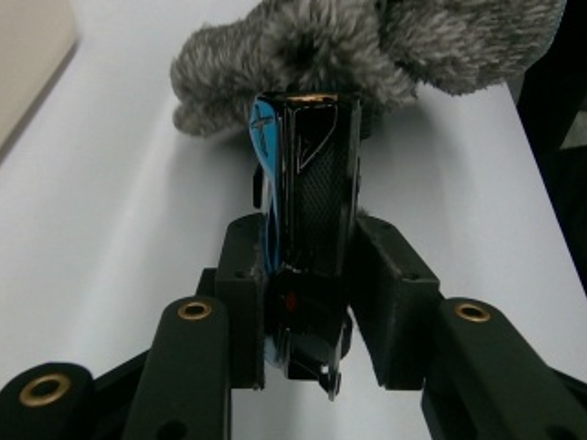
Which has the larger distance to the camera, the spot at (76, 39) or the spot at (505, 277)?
the spot at (76, 39)
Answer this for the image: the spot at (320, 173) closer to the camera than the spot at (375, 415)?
yes
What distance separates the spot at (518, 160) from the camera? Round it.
roughly 23 centimetres
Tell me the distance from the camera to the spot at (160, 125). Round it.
roughly 25 centimetres
